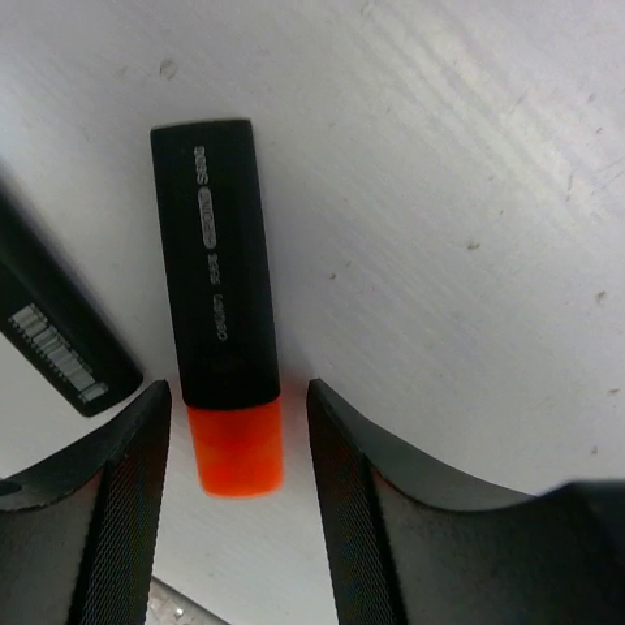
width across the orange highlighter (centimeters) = 2.6
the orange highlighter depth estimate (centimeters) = 11.6
